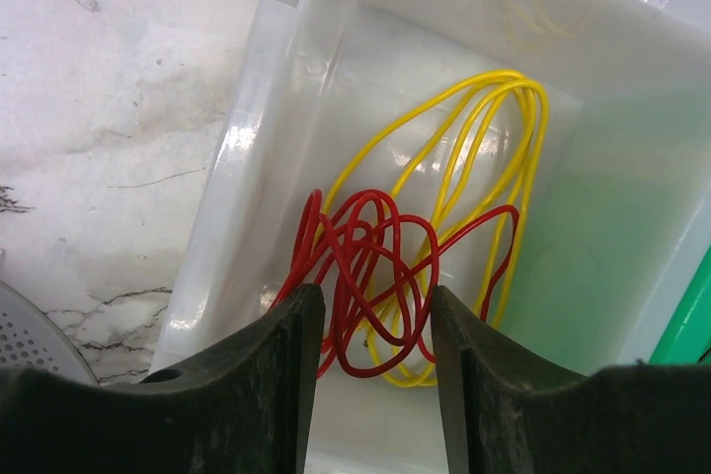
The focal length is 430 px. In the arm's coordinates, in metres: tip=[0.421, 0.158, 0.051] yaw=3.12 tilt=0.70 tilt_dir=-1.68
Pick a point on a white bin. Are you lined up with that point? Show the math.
White bin: at (669, 74)
Where the gripper would land if it went straight down: (373, 276)
Error right in the picture ≈ 0.080 m
Error up in the picture ≈ 0.068 m
Picture right, in the arm's axes = (cos(yaw), sin(yaw)) = (cos(3.12), sin(3.12)) = (-1.000, 0.022)
Picture up, in the arm's axes = (-sin(yaw), cos(yaw)) = (-0.022, -1.000)
Move = error right × picture right + error up × picture up = 0.080 × (-1.000, 0.022) + 0.068 × (-0.022, -1.000) = (-0.081, -0.066) m
Goal = tip + move = (0.421, 0.158) + (-0.081, -0.066) = (0.340, 0.092) m
Distance to move = √((-0.081)² + (-0.066)²) = 0.104 m
Lined up (within 0.02 m)? 0.104 ≥ 0.02, so no
